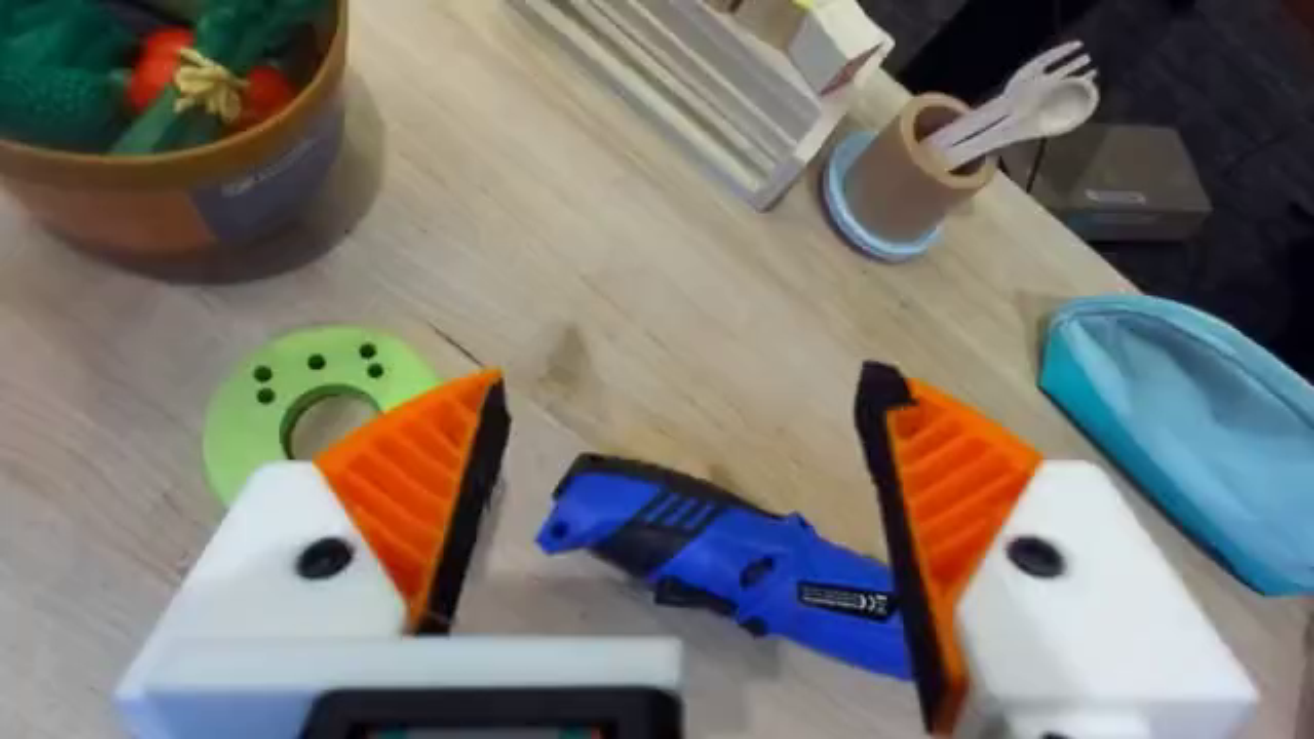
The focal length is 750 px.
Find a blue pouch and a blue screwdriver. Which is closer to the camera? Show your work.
Blue pouch: at (1171, 391), depth: about 40.9 cm
Blue screwdriver: at (729, 565), depth: about 30.7 cm
Comparison: 30.7 < 40.9
Closer to the camera: blue screwdriver
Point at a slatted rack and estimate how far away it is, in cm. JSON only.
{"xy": [678, 72], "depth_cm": 39.3}
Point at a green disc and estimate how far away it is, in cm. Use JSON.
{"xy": [311, 401], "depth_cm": 29.6}
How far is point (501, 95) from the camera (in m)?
0.379
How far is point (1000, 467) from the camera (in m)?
0.140
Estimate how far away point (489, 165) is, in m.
0.365
